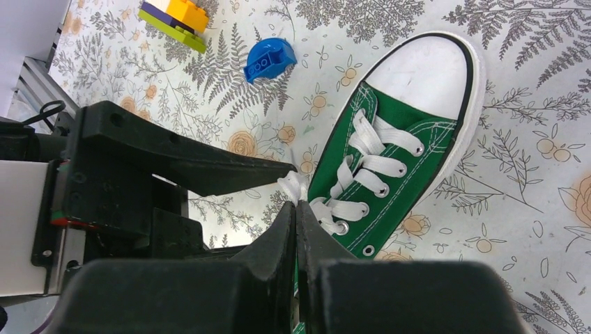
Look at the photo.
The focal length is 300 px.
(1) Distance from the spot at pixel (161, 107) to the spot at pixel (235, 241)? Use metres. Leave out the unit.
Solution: 0.202
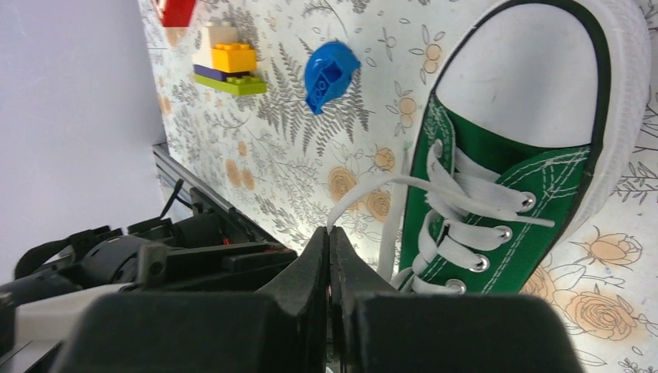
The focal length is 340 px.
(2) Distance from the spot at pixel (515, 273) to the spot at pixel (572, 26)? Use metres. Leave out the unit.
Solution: 0.106
